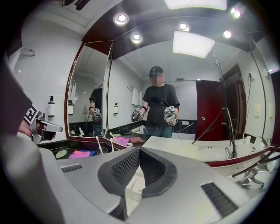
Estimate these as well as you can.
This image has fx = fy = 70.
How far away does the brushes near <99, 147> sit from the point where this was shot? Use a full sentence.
Along the camera's viewing axis, the brushes near <99, 147> is 0.403 m out.
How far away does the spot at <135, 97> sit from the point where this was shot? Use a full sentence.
Along the camera's viewing axis, the spot at <135, 97> is 1.418 m out.
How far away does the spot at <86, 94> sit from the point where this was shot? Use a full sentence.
Along the camera's viewing axis, the spot at <86, 94> is 1.421 m out.
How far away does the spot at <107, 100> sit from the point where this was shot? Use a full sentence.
Along the camera's viewing axis, the spot at <107, 100> is 0.847 m out.
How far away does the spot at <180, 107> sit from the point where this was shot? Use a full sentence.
Along the camera's viewing axis, the spot at <180, 107> is 2.047 m out.
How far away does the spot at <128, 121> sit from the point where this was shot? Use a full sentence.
Along the camera's viewing axis, the spot at <128, 121> is 1.304 m out.
